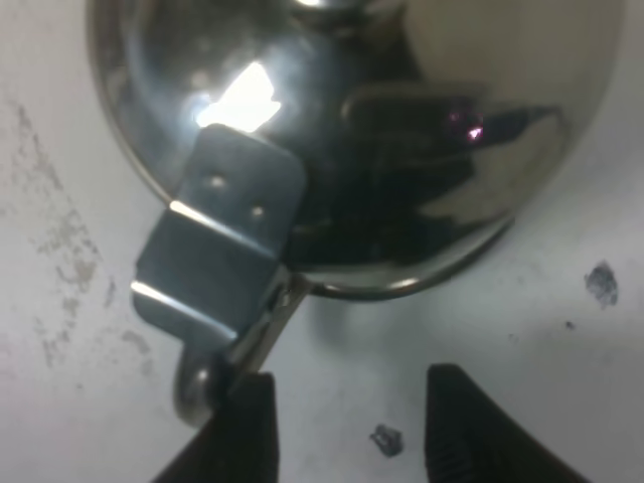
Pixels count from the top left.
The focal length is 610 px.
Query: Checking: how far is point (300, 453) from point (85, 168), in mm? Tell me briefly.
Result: Just about 104 millimeters.
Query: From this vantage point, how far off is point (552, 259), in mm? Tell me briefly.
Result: Close to 170 millimeters.
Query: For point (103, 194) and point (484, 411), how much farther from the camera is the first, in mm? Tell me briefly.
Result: Depth difference is 86 millimeters.
